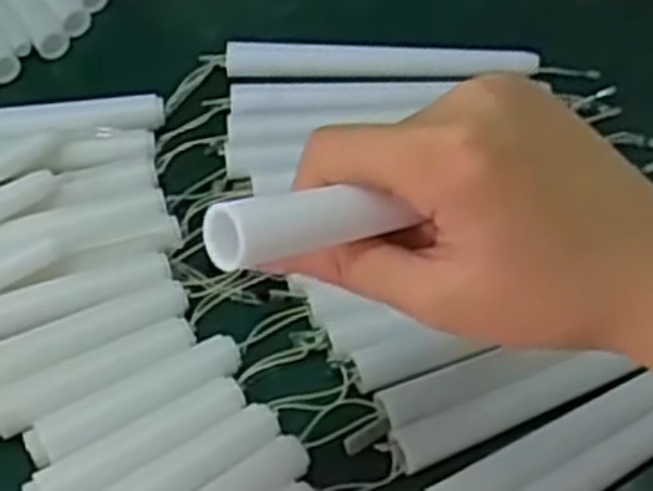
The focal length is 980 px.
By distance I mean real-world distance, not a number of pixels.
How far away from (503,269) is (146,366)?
176 mm

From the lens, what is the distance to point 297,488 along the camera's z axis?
13.93 inches

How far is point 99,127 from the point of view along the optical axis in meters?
0.449

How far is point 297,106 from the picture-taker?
46.1 centimetres

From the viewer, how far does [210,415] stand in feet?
1.212

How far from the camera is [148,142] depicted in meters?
0.448

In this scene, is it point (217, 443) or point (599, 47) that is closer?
point (217, 443)

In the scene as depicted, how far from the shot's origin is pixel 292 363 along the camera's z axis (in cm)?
39.6

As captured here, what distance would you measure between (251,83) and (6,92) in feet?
0.416

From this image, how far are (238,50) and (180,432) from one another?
20.0 centimetres

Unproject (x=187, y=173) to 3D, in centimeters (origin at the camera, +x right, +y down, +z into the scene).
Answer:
(-6.5, -3.3, 45.4)

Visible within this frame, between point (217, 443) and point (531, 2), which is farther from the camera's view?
point (531, 2)

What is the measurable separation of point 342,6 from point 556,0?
0.108m

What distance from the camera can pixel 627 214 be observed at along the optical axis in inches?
10.38

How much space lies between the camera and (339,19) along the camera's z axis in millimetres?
523

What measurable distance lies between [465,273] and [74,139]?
24.3 cm

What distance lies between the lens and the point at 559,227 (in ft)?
0.830

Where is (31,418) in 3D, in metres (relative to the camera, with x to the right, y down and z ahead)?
(-0.113, 0.066, 0.366)

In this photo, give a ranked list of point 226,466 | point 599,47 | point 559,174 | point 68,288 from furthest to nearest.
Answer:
point 599,47
point 68,288
point 226,466
point 559,174

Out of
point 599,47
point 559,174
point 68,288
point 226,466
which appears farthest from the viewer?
point 599,47

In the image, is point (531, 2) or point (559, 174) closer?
point (559, 174)

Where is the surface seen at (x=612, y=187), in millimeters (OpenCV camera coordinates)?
(74, -15, 266)

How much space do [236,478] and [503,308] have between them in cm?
13.7
